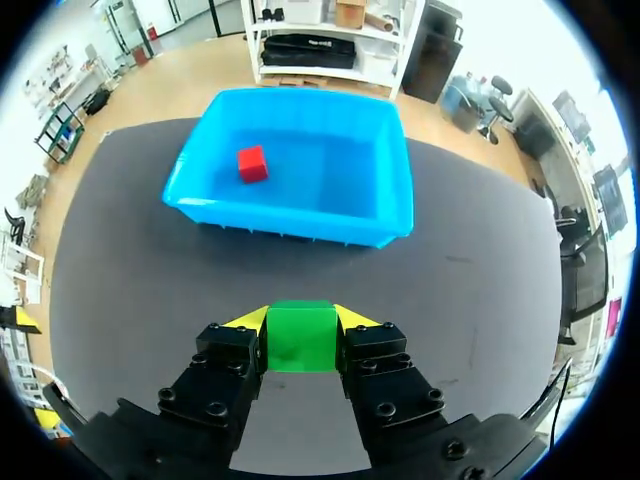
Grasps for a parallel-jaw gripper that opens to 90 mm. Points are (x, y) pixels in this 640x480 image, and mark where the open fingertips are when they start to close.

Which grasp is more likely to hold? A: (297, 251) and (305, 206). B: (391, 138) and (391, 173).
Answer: A

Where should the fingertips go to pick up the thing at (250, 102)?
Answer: [[251, 245], [283, 202]]

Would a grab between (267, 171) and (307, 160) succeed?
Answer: No

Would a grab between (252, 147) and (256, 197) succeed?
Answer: Yes

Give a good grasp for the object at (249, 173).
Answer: [[234, 175], [275, 165]]

